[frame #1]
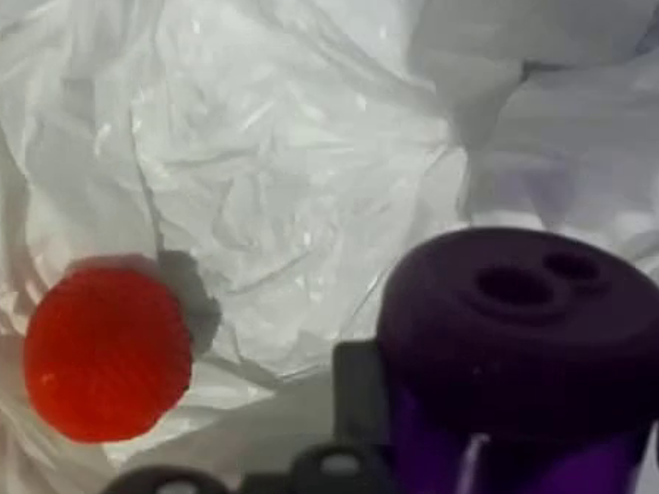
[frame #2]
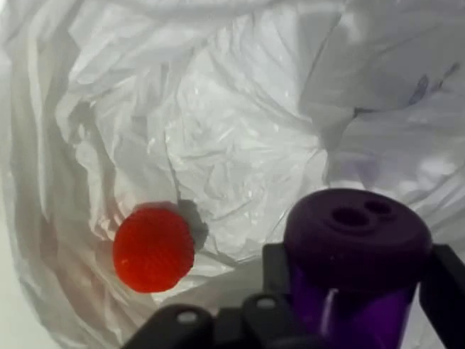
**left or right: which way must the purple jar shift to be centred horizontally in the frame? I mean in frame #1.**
left

